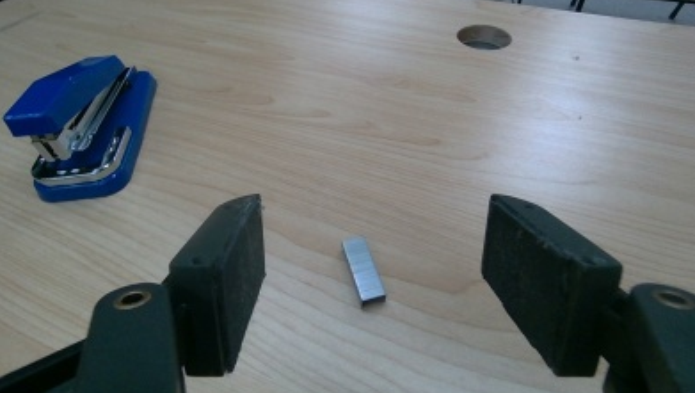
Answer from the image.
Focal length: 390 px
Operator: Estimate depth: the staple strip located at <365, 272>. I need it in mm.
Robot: 192 millimetres
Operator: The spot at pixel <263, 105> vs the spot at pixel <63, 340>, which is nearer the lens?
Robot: the spot at pixel <63, 340>
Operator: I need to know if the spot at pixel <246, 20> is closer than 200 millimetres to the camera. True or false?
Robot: false
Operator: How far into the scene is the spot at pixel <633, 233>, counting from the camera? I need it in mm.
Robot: 210 millimetres
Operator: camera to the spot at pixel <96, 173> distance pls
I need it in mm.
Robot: 239 millimetres
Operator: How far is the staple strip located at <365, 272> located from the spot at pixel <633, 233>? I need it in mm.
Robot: 149 millimetres
